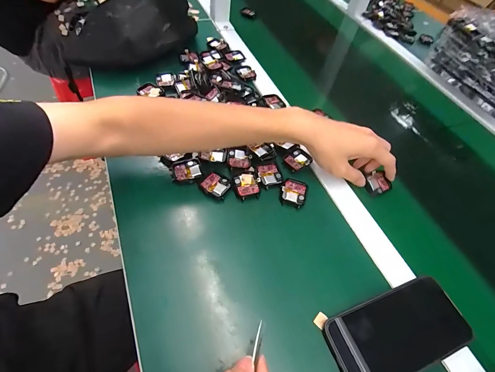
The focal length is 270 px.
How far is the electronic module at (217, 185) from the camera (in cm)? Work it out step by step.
Endpoints: (203, 179), (227, 191)
Real size ~ 3.9 cm
Size in pixels = sqrt((227 - 203)**2 + (191 - 179)**2) = 27 px
Distance from the camera = focal length * real size / size in pixels = 270 * 3.9 / 27 = 39.0 cm
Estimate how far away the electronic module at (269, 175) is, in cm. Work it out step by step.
Endpoints: (264, 162), (273, 186)
Real size ~ 3.9 cm
Size in pixels = sqrt((273 - 264)**2 + (186 - 162)**2) = 26 px
Distance from the camera = focal length * real size / size in pixels = 270 * 3.9 / 26 = 40.5 cm
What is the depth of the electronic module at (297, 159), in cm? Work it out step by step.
Endpoints: (287, 166), (307, 153)
Real size ~ 3.9 cm
Size in pixels = sqrt((307 - 287)**2 + (166 - 153)**2) = 24 px
Distance from the camera = focal length * real size / size in pixels = 270 * 3.9 / 24 = 43.9 cm
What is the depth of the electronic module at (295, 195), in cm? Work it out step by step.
Endpoints: (296, 180), (296, 208)
Real size ~ 4.2 cm
Size in pixels = 208 - 180 = 28 px
Distance from the camera = focal length * real size / size in pixels = 270 * 4.2 / 28 = 40.5 cm
